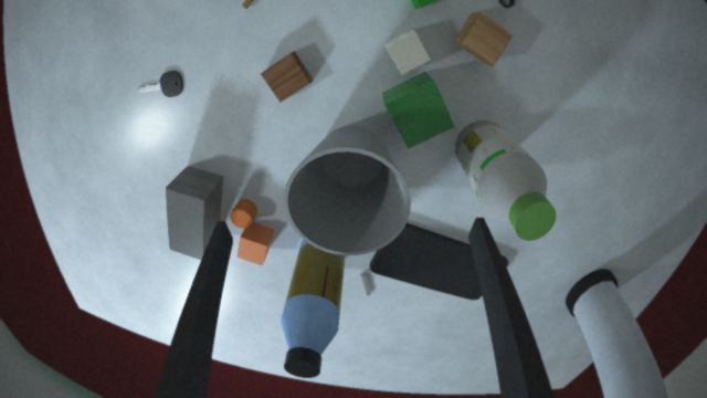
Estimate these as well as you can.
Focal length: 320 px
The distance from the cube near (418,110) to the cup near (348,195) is 10.8 cm.
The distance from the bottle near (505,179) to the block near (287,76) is 18.5 cm.
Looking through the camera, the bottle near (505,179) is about 20.1 cm away.
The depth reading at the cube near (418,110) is 23.4 cm.
